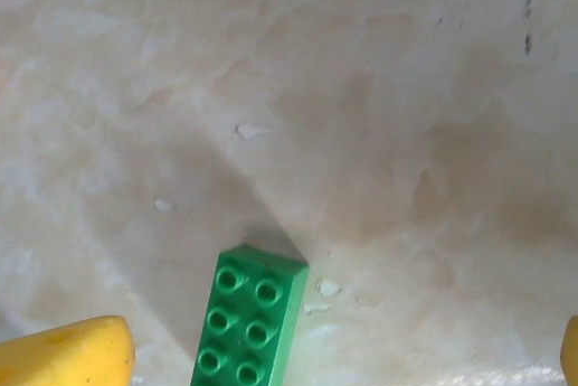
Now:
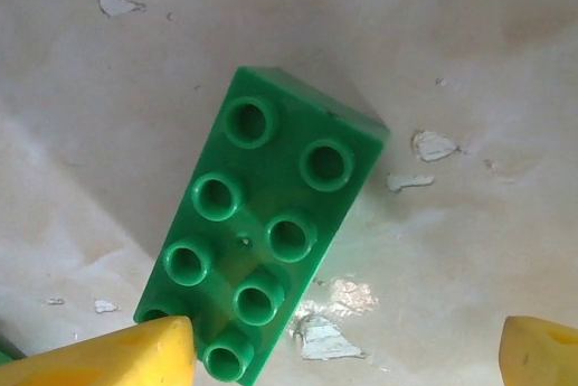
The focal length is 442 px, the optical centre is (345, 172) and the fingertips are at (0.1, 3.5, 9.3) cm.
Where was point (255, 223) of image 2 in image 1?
[240, 330]
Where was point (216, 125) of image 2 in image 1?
[213, 283]
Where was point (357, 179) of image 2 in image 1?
[284, 298]
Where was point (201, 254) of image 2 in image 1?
[216, 354]
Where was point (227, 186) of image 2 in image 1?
[223, 314]
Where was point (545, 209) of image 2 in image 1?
[388, 326]
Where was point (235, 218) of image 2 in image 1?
[229, 330]
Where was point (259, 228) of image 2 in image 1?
[242, 332]
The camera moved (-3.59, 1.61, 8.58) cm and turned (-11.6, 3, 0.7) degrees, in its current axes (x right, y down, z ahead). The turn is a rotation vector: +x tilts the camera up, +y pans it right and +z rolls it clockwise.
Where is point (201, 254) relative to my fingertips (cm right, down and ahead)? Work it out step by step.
In image 1: (216, 354)
Lens distortion: too large to triangulate
Estimated depth ≈ 8.8 cm
Right of the camera = (x - centre x) × depth / focal length = (201 - 345) × 8.8 / 442 = -2.9 cm
Down from the camera = (y - centre y) × depth / focal length = (254 - 172) × 8.8 / 442 = 1.6 cm
Offset = (right, down, depth) - fingertips = (-2.9, 1.6, 8.8) - (0.1, 3.5, 9.3) = (-3.0, -1.9, -0.5) cm
Between the fingers? no
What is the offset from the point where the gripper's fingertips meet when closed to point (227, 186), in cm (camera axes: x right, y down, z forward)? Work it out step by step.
In image 1: (223, 314)
Lens distortion: small
Without the rotation = (223, 314) rotated by (11.6, -3, -0.7) degrees = (205, 223)
Shift in y = 223 - 186 = 37 px
Pixels from centre = 223 - 172 = 51 px
Depth = (focal length × move down - pixels from centre × move ahead) / shift = (442 × 1.61 - 51 × 8.58) / 37 = (711.62 - 437.58) / 37 = 274.04 / 37 = 7.4 cm
Right of the camera = (x - centre x) × depth / focal length = (227 - 345) × 7.4 / 442 = -2.0 cm
Down from the camera = (y - centre y) × depth / focal length = (186 - 172) × 7.4 / 442 = 0.2 cm
Offset = (right, down, depth) - fingertips = (-2.0, 0.2, 7.4) - (0.1, 3.5, 9.3) = (-2.1, -3.3, -1.9) cm
Between the fingers? no
